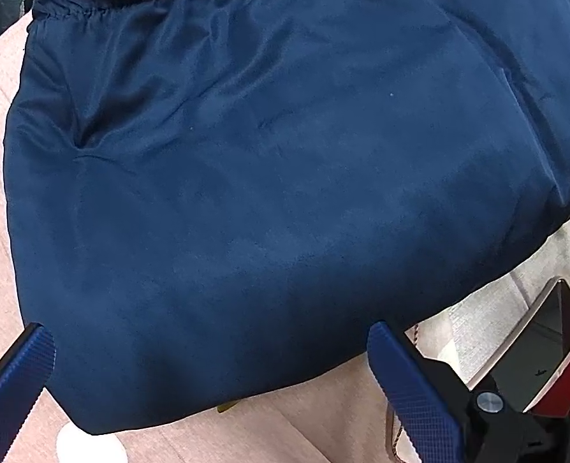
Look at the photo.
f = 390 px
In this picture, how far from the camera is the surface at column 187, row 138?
About 0.212 m.
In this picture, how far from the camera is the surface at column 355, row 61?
About 0.204 m.
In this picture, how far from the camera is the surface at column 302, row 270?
About 0.184 m.
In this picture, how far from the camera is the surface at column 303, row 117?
About 0.201 m.
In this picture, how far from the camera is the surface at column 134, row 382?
About 0.186 m.
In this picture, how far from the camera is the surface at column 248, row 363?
About 0.195 m.
